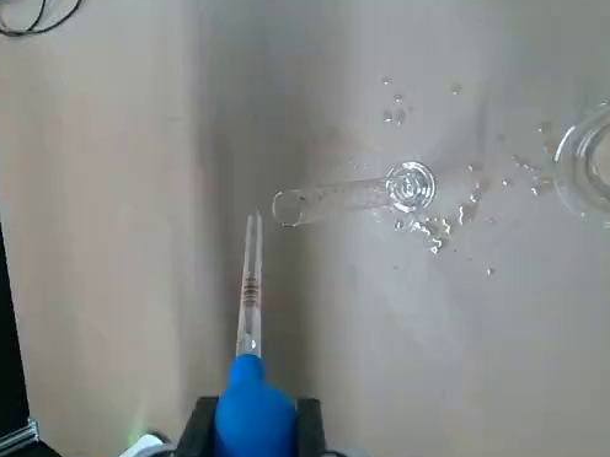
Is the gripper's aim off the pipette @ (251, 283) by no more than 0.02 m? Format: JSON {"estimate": false}
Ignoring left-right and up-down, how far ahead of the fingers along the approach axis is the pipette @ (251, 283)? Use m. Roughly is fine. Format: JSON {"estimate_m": 0.07}
